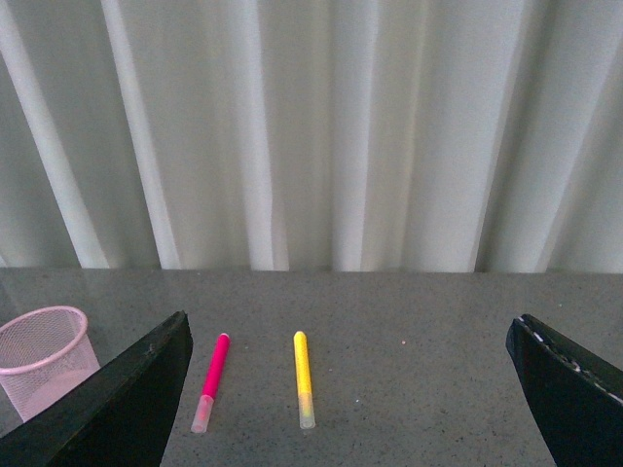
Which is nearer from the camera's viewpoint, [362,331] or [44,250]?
[362,331]

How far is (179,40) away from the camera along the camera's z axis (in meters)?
0.497

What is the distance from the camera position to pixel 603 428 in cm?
7.1

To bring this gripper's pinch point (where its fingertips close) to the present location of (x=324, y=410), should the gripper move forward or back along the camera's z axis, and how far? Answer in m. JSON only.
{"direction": "forward", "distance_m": 0.311}

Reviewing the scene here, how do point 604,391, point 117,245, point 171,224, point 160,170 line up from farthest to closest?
point 117,245 → point 171,224 → point 160,170 → point 604,391

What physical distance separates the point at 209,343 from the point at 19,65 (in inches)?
16.93

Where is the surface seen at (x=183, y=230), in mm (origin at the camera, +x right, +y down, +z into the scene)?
(-207, -13, 624)

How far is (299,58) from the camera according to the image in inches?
20.11

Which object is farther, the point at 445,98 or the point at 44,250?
the point at 44,250

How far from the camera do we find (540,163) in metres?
0.557

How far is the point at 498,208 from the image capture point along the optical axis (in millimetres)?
618

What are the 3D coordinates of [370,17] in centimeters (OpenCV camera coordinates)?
(7.0, -26.2, 45.7)

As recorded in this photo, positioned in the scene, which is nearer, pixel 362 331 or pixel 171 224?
pixel 362 331

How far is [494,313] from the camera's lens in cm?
54.8

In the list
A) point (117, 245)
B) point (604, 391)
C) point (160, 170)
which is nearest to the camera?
point (604, 391)

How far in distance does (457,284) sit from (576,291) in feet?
0.592

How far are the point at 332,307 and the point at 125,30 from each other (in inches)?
17.47

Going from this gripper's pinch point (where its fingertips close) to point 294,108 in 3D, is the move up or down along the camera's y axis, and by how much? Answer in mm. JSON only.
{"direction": "up", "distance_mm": 205}

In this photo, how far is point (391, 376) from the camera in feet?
1.476

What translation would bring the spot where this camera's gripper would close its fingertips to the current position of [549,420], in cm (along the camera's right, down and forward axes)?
(4.5, 1.8, -1.6)

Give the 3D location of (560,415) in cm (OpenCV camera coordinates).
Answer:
(5.3, 3.8, 8.1)

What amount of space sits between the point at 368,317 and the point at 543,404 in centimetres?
46.5

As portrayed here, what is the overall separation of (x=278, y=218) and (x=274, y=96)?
0.184m

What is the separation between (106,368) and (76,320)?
0.379m

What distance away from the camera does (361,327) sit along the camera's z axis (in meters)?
0.525

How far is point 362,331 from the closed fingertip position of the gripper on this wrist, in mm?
435

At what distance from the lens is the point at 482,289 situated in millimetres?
600
